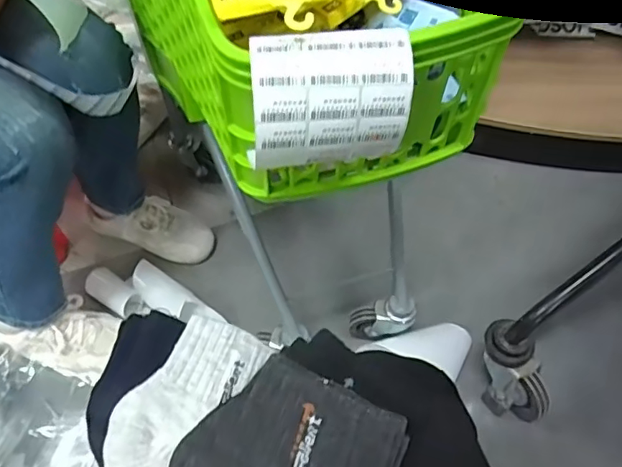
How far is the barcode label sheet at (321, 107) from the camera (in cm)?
35.2
